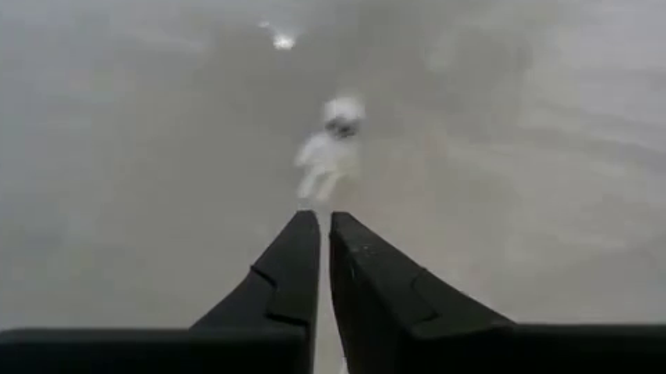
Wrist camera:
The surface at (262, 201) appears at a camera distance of 170 millimetres.
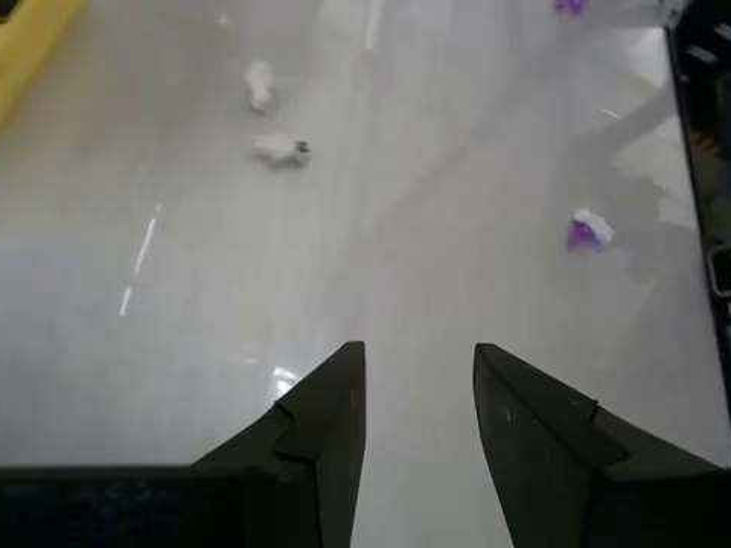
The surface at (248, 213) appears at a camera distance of 292 millimetres.
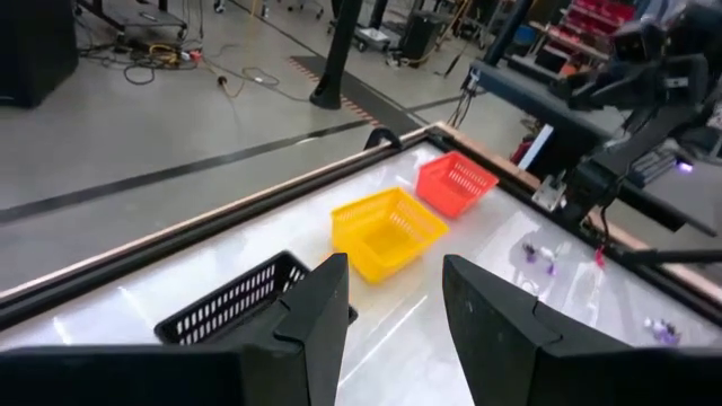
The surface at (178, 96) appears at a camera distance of 2339 millimetres.
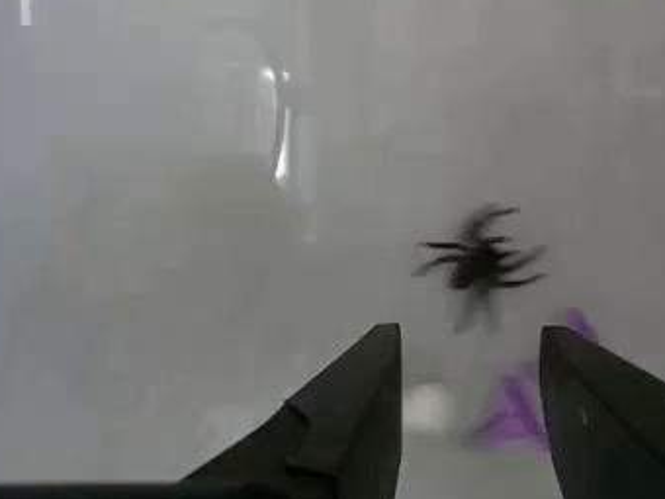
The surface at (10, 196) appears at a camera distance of 146 millimetres.
